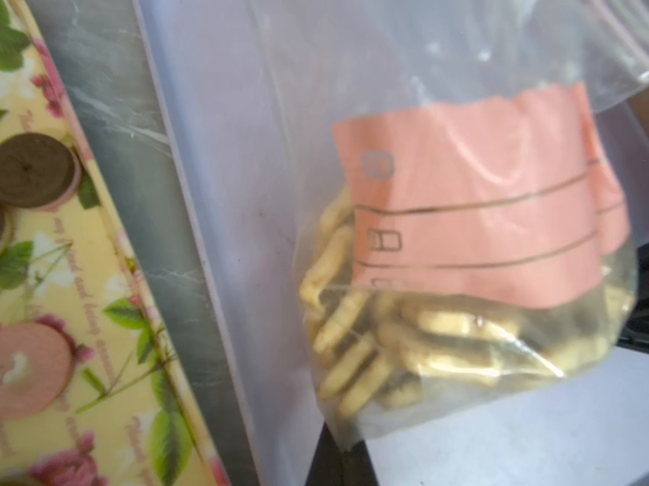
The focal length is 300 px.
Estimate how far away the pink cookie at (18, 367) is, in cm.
10.1
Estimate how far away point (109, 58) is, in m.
0.145
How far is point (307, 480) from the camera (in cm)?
6.9
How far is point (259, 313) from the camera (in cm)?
12.4
